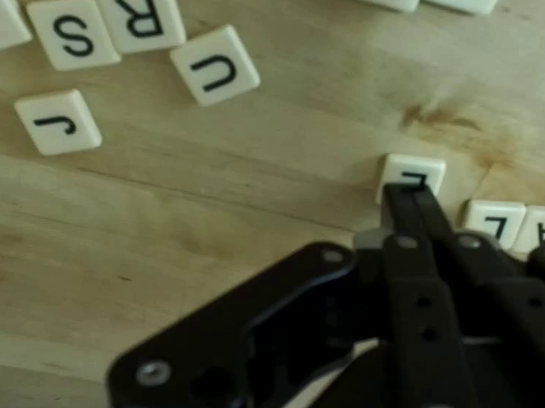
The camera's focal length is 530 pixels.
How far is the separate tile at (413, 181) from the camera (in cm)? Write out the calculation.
Actual size ≈ 2.0 cm
Opposite edges: (380, 178), (442, 184)
Apparent size = √((442 − 380)² + (184 − 178)²) = 62 px
Depth = focal length × actual size ÷ apparent size = 530 × 2.0 ÷ 62 = 17.1 cm
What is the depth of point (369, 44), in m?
0.144
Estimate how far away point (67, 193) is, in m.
0.175
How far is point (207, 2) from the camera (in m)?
0.138
